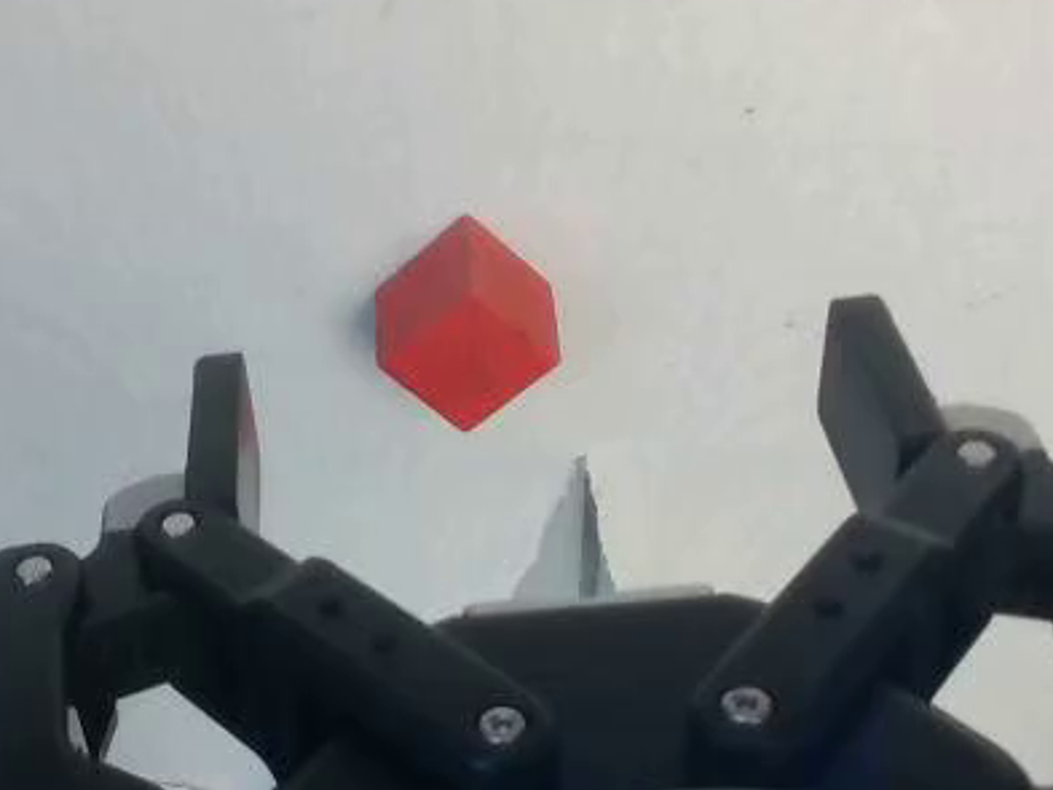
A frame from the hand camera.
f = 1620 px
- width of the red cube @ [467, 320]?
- 69 millimeters.
